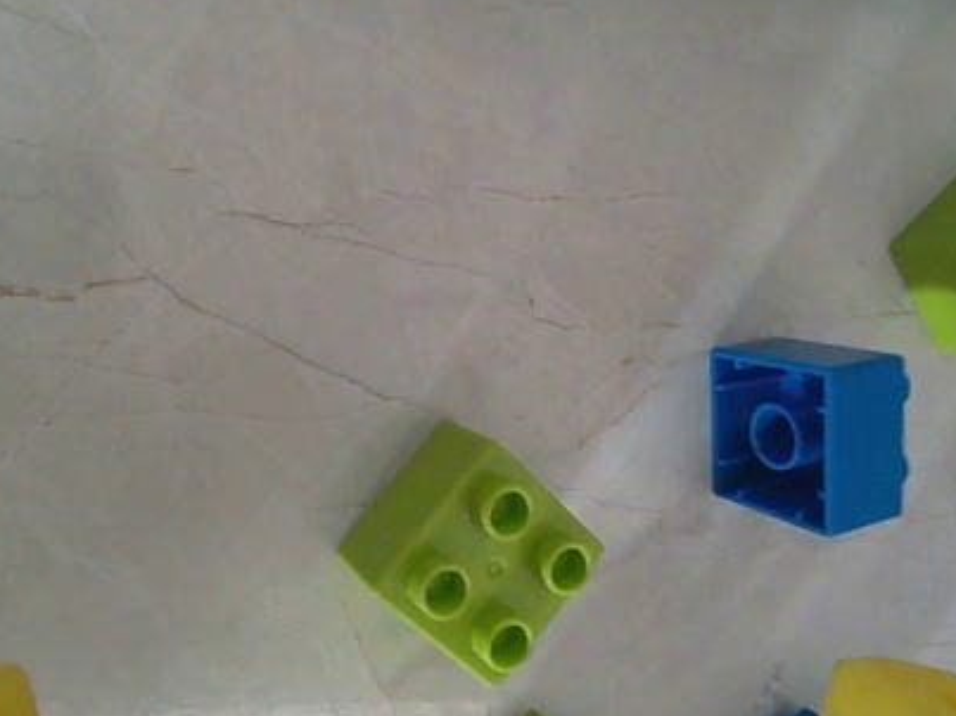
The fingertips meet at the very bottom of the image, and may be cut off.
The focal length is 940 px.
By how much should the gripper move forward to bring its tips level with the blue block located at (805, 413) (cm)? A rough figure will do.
8
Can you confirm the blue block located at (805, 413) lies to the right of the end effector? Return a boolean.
True
